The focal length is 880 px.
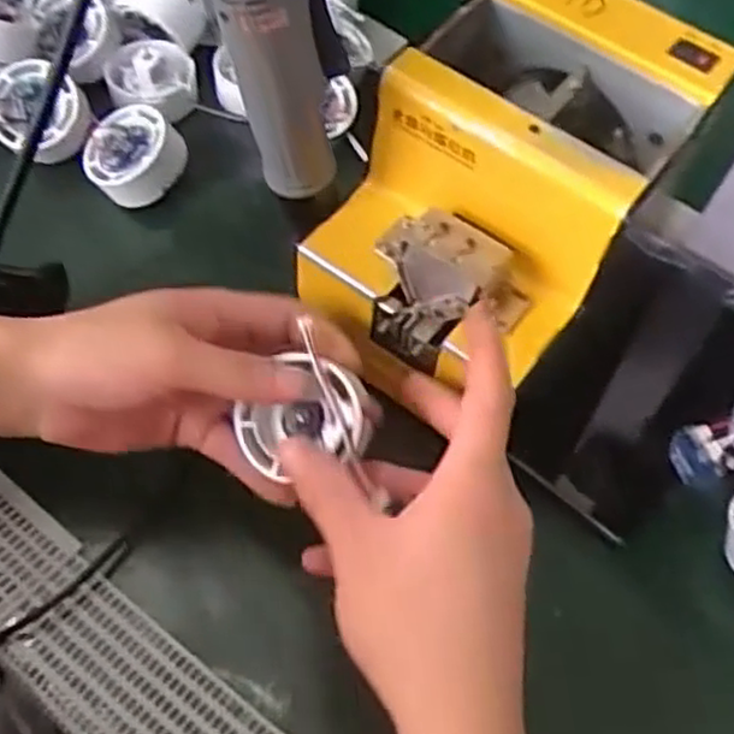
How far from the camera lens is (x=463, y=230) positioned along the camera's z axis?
393 millimetres

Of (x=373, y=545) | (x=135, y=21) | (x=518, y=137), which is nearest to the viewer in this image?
(x=373, y=545)

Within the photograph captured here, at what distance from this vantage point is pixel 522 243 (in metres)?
0.399

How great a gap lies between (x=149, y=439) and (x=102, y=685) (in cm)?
10.7

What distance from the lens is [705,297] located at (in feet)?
1.732

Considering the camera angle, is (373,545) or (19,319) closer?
(373,545)

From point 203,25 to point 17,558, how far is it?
1.205ft

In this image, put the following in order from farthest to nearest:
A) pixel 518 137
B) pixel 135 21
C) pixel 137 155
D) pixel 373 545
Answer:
pixel 135 21
pixel 137 155
pixel 518 137
pixel 373 545

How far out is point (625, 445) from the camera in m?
0.681

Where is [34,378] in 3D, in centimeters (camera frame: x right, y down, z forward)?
(-13.5, 0.5, 35.6)

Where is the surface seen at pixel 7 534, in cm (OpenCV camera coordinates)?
(-16.6, 7.8, 40.6)

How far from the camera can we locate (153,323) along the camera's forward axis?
0.356 meters

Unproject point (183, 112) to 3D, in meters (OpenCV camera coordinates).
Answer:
(-0.118, -0.163, 0.566)

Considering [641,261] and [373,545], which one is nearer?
[373,545]

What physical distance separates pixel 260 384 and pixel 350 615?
100 millimetres

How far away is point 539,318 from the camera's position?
1.312ft

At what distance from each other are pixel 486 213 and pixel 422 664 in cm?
20.0

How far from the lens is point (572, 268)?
388 millimetres

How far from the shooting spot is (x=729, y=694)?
17.97 inches

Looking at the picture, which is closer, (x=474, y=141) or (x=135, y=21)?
(x=474, y=141)

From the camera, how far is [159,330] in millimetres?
355

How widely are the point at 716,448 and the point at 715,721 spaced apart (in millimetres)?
151

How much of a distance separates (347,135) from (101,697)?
1.124 feet
